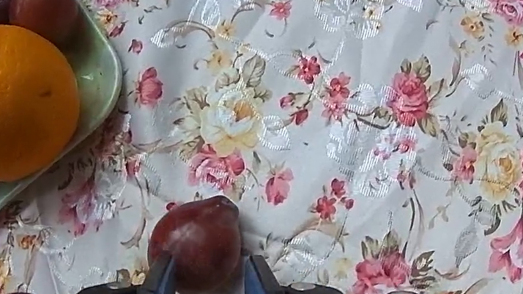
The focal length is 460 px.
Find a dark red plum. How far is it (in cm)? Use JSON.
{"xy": [197, 244], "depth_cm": 14.3}
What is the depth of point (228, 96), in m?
0.203
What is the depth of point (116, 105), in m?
0.215
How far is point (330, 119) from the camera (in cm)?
19.2
